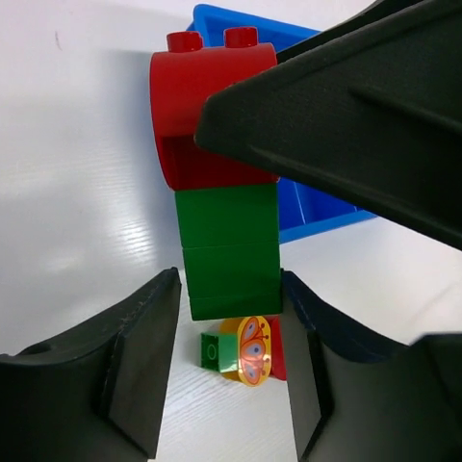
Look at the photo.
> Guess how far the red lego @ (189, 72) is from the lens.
The red lego @ (189, 72) sits 4 inches from the camera.
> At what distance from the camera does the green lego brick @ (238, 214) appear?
The green lego brick @ (238, 214) appears at a camera distance of 5 inches.
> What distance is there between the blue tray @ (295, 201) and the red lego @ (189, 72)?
Going straight from the blue tray @ (295, 201) to the red lego @ (189, 72) covers 11 inches.
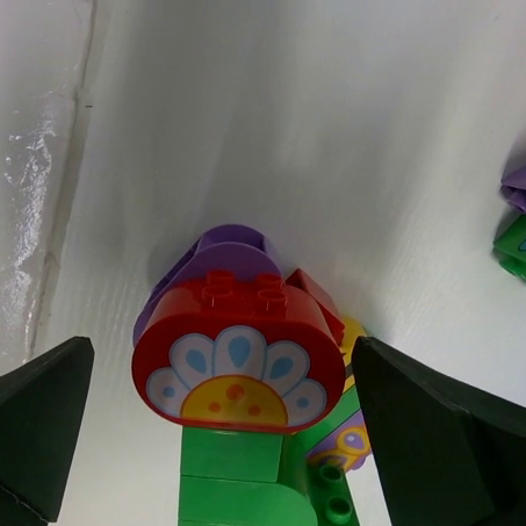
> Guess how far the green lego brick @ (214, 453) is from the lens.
The green lego brick @ (214, 453) sits 6 inches from the camera.
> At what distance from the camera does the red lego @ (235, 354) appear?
The red lego @ (235, 354) appears at a camera distance of 5 inches.
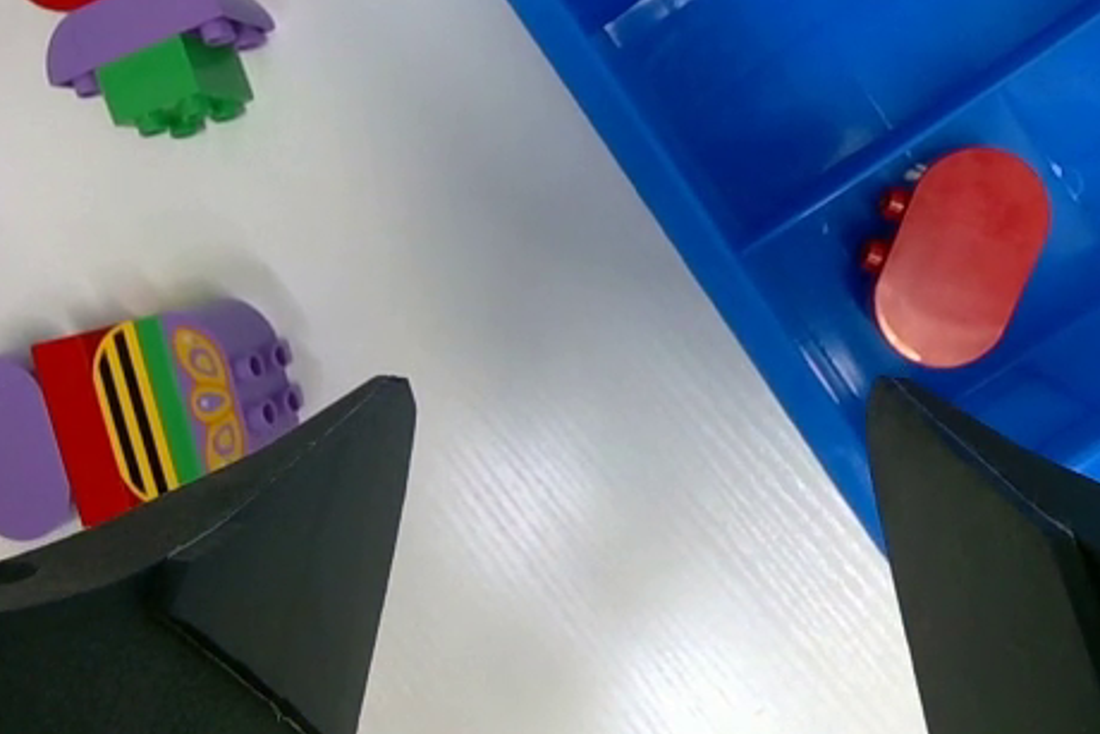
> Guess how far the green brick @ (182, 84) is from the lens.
The green brick @ (182, 84) sits 11 inches from the camera.
